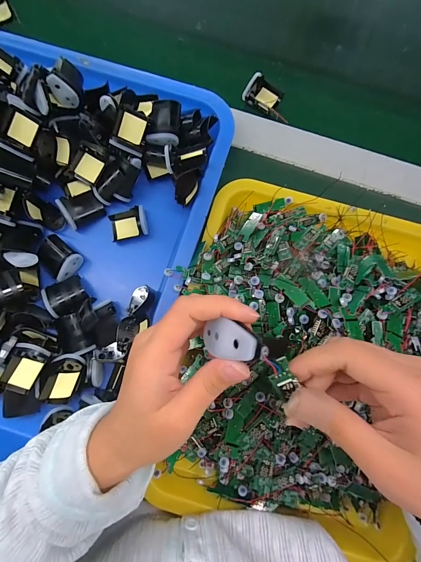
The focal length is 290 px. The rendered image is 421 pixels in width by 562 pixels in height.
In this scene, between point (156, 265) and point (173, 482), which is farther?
point (156, 265)

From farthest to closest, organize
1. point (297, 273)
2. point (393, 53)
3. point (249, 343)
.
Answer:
point (393, 53)
point (297, 273)
point (249, 343)

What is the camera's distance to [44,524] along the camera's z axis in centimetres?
18.9

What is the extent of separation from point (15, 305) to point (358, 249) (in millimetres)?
353

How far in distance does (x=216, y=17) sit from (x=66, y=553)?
1.971ft

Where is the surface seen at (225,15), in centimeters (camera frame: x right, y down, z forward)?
(2.1, -36.6, 40.2)

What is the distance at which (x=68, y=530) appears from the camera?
0.193 m

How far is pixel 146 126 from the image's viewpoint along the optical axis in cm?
31.3

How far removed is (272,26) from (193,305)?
17.51 inches

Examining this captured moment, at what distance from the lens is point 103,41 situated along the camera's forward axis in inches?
16.20

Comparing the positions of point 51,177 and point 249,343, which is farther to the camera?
point 51,177

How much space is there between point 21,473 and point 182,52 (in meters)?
0.505

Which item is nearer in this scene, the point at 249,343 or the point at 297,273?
the point at 249,343

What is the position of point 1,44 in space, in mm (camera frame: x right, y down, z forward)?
(-228, -258, 318)

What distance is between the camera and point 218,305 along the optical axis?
0.155 metres

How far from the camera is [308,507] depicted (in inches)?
10.79

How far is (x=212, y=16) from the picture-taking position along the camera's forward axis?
0.405m

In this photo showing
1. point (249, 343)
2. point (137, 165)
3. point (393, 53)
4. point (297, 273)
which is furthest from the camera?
point (393, 53)

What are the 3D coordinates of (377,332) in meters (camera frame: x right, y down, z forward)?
(0.140, 0.043, 0.244)

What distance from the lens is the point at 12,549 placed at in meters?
0.191

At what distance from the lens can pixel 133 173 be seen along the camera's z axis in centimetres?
31.4

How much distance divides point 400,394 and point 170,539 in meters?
0.205

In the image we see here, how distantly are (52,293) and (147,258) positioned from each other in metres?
0.106
